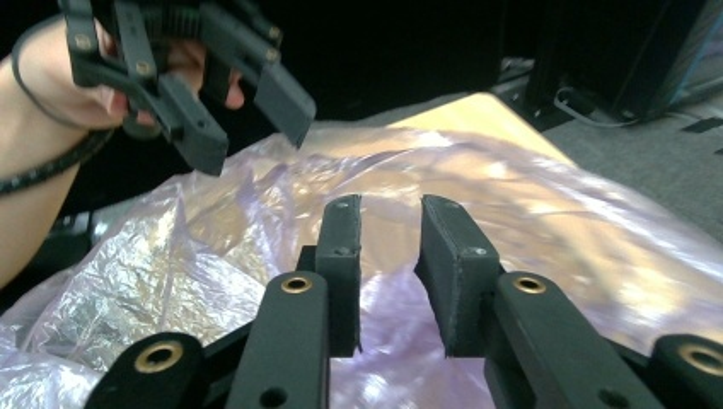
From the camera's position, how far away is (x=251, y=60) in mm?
195

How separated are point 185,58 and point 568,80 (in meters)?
1.636

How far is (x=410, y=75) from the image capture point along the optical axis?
53.53 inches

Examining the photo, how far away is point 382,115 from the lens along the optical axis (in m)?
1.434

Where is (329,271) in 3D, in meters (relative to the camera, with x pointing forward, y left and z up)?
(0.079, 0.006, -0.014)

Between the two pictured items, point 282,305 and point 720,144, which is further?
point 720,144

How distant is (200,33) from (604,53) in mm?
1470

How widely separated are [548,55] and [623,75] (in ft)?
0.877

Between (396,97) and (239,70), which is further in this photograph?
(396,97)

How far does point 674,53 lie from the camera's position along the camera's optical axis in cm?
112.8

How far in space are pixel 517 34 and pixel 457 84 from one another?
0.277 metres

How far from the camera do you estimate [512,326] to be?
64 mm

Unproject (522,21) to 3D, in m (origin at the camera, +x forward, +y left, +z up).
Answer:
(1.362, -0.600, 0.678)

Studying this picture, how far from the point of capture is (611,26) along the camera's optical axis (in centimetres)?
118.9

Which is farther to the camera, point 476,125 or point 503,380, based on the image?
point 476,125

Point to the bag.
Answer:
[514,212]

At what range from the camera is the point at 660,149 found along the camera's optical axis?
1.305m

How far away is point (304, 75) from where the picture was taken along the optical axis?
47.15 inches
